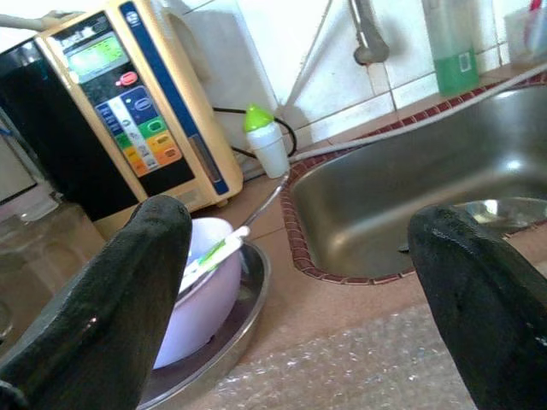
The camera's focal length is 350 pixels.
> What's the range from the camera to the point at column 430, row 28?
0.545 m.
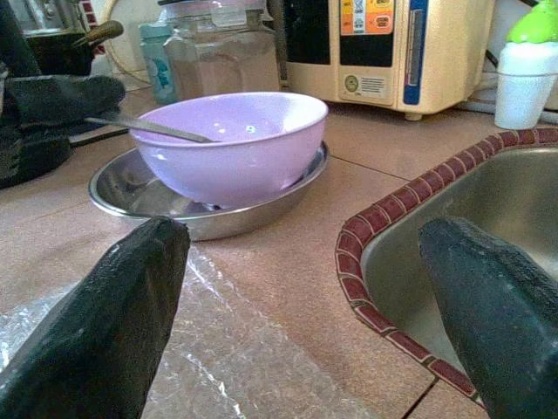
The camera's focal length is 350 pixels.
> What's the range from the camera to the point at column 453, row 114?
0.421 m.
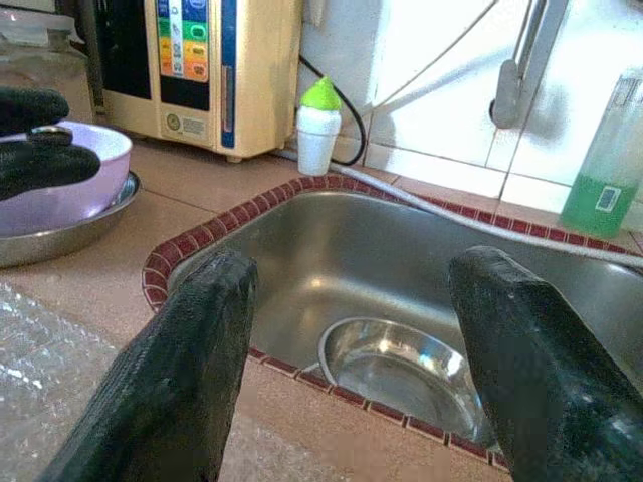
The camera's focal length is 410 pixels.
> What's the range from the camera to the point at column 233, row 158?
0.509 m.
